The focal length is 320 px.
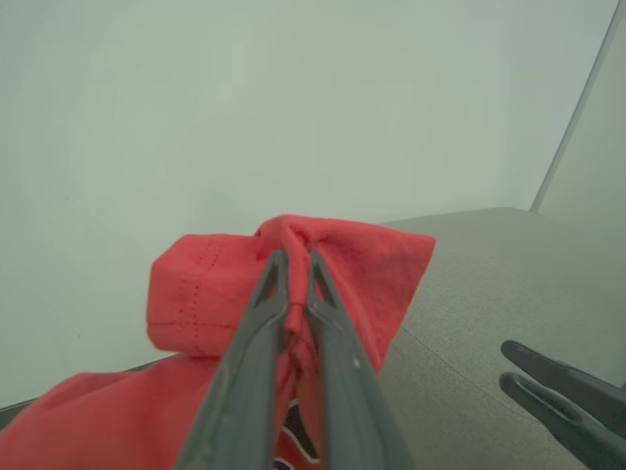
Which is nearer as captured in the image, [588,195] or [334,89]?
[334,89]

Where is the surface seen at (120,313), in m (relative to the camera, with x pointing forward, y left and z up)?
(0.565, 0.363, -0.147)

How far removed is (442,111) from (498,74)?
262 mm

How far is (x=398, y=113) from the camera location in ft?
2.630

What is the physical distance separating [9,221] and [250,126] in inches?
15.89

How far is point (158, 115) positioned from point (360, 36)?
0.424 m

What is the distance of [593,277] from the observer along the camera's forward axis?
769mm

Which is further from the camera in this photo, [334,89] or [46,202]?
[334,89]

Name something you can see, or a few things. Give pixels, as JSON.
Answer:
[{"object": "red garment", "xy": [200, 288]}]

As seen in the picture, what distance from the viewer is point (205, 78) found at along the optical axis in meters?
0.499

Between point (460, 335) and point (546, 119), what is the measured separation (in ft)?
4.257

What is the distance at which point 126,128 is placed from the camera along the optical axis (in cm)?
46.0

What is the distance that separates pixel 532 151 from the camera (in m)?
1.370

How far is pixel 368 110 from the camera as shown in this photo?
0.739 meters

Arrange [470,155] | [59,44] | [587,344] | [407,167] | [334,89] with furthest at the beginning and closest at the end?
[470,155] → [407,167] → [334,89] → [587,344] → [59,44]

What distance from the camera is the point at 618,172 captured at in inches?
40.67

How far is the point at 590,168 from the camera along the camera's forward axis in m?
1.106

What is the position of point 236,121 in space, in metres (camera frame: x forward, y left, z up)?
(0.561, 0.135, 0.202)
